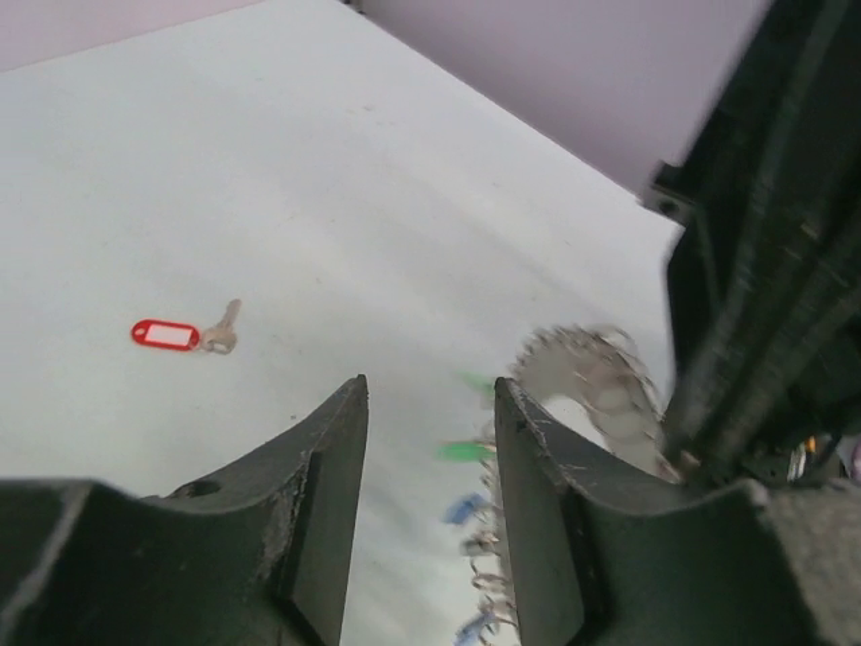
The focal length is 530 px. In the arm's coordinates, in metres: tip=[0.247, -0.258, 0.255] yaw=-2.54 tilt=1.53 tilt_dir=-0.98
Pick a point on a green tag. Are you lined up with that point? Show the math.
Green tag: pixel (455, 451)
Going straight down, the gripper lands at: (332, 577)
Error right in the picture ≈ 0.086 m
Error up in the picture ≈ 0.096 m
Picture right, in the arm's axes = (cos(yaw), sin(yaw)) = (cos(-2.54), sin(-2.54)) = (-0.824, -0.566)
Picture up, in the arm's axes = (-sin(yaw), cos(yaw)) = (0.566, -0.824)
Move = error right × picture right + error up × picture up = 0.086 × (-0.824, -0.566) + 0.096 × (0.566, -0.824) = (-0.017, -0.128) m
Goal = tip + move = (0.247, -0.258) + (-0.017, -0.128) = (0.230, -0.386) m
Distance to move = √((-0.017)² + (-0.128)²) = 0.129 m
Lined up (within 0.02 m)? 0.129 ≥ 0.02, so no
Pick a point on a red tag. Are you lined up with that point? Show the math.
Red tag: pixel (166, 335)
Going straight down, the gripper lands at: (332, 577)
Error right in the picture ≈ -0.147 m
Error up in the picture ≈ 0.163 m
Picture right, in the arm's axes = (cos(yaw), sin(yaw)) = (cos(-2.54), sin(-2.54)) = (-0.824, -0.566)
Picture up, in the arm's axes = (-sin(yaw), cos(yaw)) = (0.566, -0.824)
Move = error right × picture right + error up × picture up = -0.147 × (-0.824, -0.566) + 0.163 × (0.566, -0.824) = (0.213, -0.051) m
Goal = tip + move = (0.247, -0.258) + (0.213, -0.051) = (0.460, -0.309) m
Distance to move = √(0.213² + (-0.051)²) = 0.219 m
Lined up (within 0.02 m)? 0.219 ≥ 0.02, so no
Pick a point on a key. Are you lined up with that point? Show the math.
Key: pixel (217, 339)
Going straight down, the gripper lands at: (332, 577)
Error right in the picture ≈ -0.110 m
Error up in the picture ≈ 0.167 m
Picture right, in the arm's axes = (cos(yaw), sin(yaw)) = (cos(-2.54), sin(-2.54)) = (-0.824, -0.566)
Picture up, in the arm's axes = (-sin(yaw), cos(yaw)) = (0.566, -0.824)
Move = error right × picture right + error up × picture up = -0.110 × (-0.824, -0.566) + 0.167 × (0.566, -0.824) = (0.185, -0.075) m
Goal = tip + move = (0.247, -0.258) + (0.185, -0.075) = (0.432, -0.333) m
Distance to move = √(0.185² + (-0.075)²) = 0.200 m
Lined up (within 0.02 m)? 0.200 ≥ 0.02, so no
